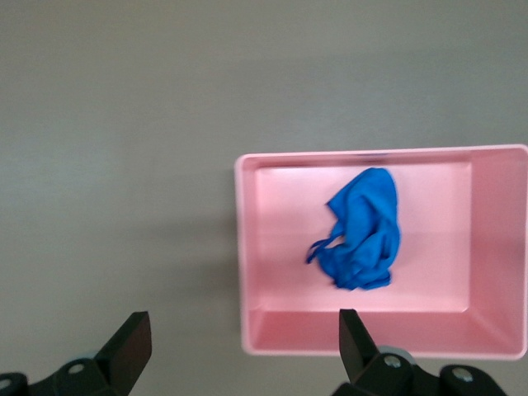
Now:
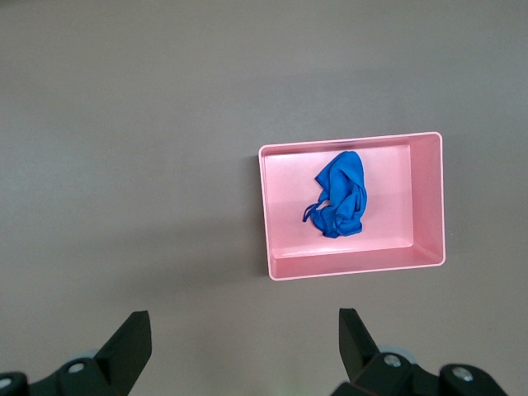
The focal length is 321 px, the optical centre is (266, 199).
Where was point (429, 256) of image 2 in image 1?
[496, 336]
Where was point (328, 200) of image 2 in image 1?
[344, 237]
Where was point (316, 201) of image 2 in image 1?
[326, 236]
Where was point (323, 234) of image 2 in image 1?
[334, 283]
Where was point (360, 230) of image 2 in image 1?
[387, 282]
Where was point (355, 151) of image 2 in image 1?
[388, 168]
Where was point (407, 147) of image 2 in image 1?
[468, 166]
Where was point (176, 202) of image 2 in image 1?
[138, 224]
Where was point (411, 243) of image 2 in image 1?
[465, 307]
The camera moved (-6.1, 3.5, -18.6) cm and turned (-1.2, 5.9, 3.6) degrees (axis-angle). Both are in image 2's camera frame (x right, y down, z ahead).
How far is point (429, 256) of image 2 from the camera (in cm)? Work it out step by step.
Same point in image 1: (496, 336)
Lens distortion: small
With the camera's turn undone = (496, 336) rotated by (1.2, -5.9, -3.6) degrees = (455, 307)
Shift in y = 307 - 256 = 51 px
Pixels from centre = 307 - 199 = 108 px
Depth = (focal length * move down - pixels from centre * move ahead) / shift = (321 * 3.5 - 108 * (-18.6)) / 51 = (1123.5 - (-2008.8)) / 51 = 3132.3 / 51 = 61.4 cm
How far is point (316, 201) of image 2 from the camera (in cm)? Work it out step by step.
Same point in image 1: (326, 236)
Lens distortion: small
With the camera's turn undone = (326, 236) rotated by (1.2, -5.9, -3.6) degrees = (294, 226)
Shift in y = 226 - 201 = 25 px
Pixels from centre = 226 - 199 = 27 px
Depth = (focal length * move down - pixels from centre * move ahead) / shift = (321 * 3.5 - 27 * (-18.6)) / 25 = (1123.5 - (-502.2)) / 25 = 1625.7 / 25 = 65.0 cm
